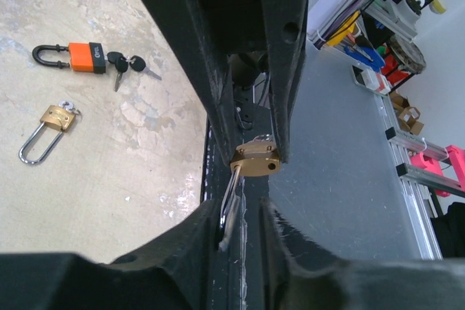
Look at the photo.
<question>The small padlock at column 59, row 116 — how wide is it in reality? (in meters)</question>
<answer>about 0.029 meters</answer>
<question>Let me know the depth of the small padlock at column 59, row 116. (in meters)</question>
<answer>about 0.341 meters</answer>
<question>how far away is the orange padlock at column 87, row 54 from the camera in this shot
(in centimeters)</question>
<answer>about 39.0 centimeters</answer>
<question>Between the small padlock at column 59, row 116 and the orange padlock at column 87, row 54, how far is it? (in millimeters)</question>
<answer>about 108 millimeters</answer>
